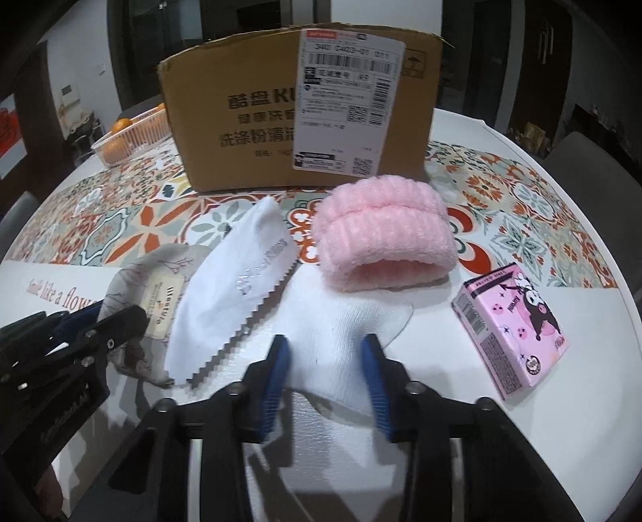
Q: The white sock located at (345,341): less than 0.07 metres from camera? Yes or no?
A: No
Q: The box located at (249,117): less than 0.4 metres from camera? Yes or no?
A: Yes
Q: Pixel (498,119): less than 0.9 metres from camera? Yes or no?
A: No
Q: Pixel (338,141): less than 0.084 metres from camera? Yes or no?
A: No
Q: Pixel (307,345): less than 0.064 metres from camera? Yes or no?
A: No
Q: Pixel (468,90): less than 1 metre from camera? Yes or no?
A: No
Q: Need to know if pixel (298,284) is further from the camera than pixel (304,141). Yes or no?
A: No
